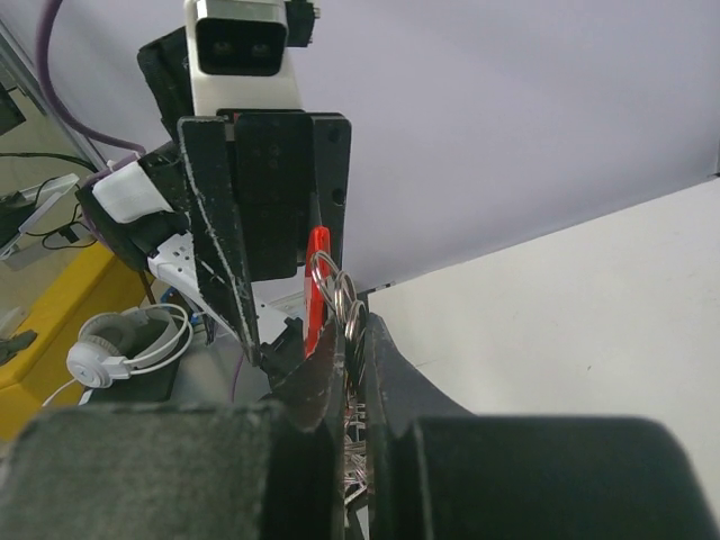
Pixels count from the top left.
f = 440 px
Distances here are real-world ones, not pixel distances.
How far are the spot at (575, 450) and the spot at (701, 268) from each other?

72 cm.

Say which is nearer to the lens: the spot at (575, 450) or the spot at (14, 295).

The spot at (575, 450).

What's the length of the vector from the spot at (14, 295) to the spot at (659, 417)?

326 cm.

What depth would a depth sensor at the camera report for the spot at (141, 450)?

3 cm.

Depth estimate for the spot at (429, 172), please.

78 cm.

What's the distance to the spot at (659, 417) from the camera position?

46 cm.

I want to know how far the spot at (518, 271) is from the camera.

72 cm.

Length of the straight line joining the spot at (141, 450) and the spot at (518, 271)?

74 cm.

